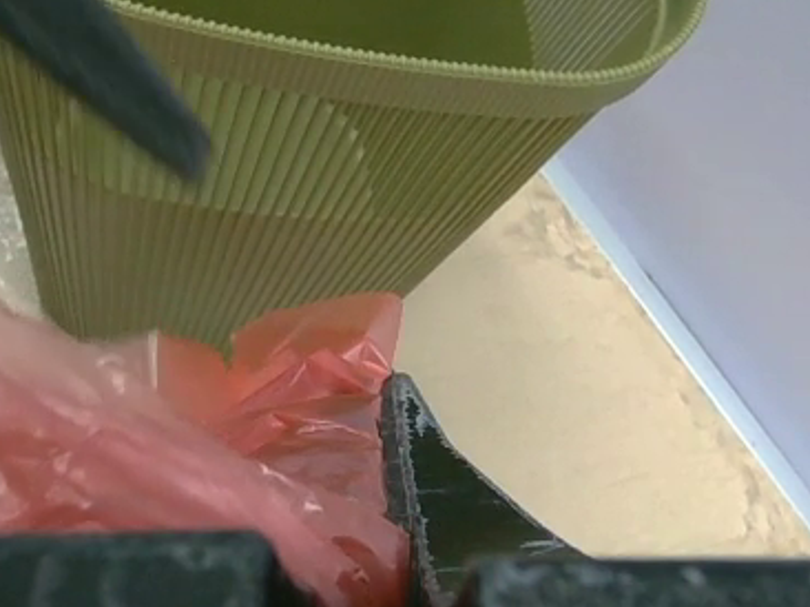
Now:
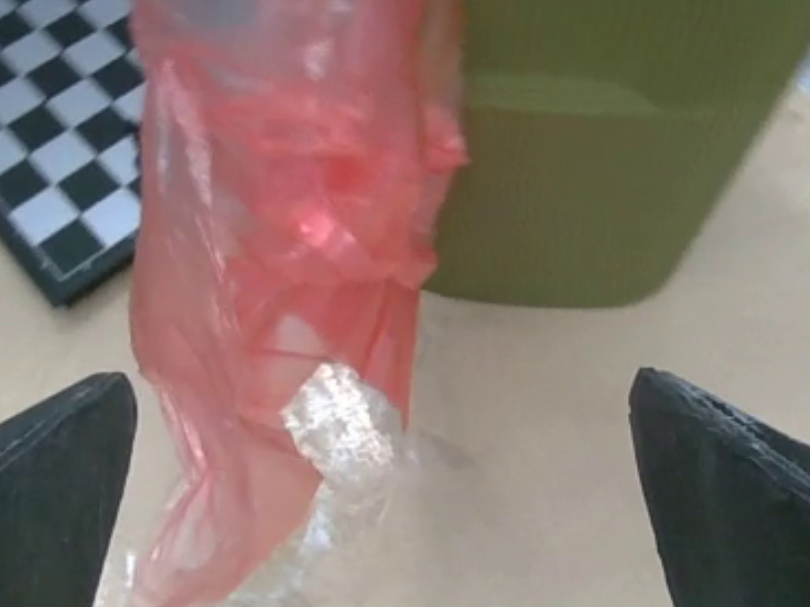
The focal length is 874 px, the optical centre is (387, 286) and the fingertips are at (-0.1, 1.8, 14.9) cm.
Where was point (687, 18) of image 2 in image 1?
[420, 145]
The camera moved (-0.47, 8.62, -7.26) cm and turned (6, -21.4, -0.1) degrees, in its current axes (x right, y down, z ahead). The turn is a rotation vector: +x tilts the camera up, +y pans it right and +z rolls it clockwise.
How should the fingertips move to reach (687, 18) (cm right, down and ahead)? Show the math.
Match in image 1: (420, 145)
Lens distortion: small
Without the rotation = (420, 145) rotated by (-6, 21.4, 0.1) degrees = (766, 231)
Disparity in y = 231 - 18 = 213 px
Pixels from centre = 231 - 286 = -55 px
Depth = (focal length * move down - pixels from centre * move ahead) / disparity = (874 * 8.62 - (-55) * (-7.26)) / 213 = (7533.88 - 399.3) / 213 = 7134.58 / 213 = 33.5 cm
Right of the camera = (x - centre x) * depth / focal length = (687 - 387) * 33.5 / 874 = 11.5 cm
Down from the camera = (y - centre y) * depth / focal length = (18 - 286) * 33.5 / 874 = -10.3 cm
Offset = (right, down, depth) - fingertips = (11.5, -10.3, 33.5) - (-0.1, 1.8, 14.9) = (11.6, -12.1, 18.6) cm
If I closed now, would that point be between the fingertips? no
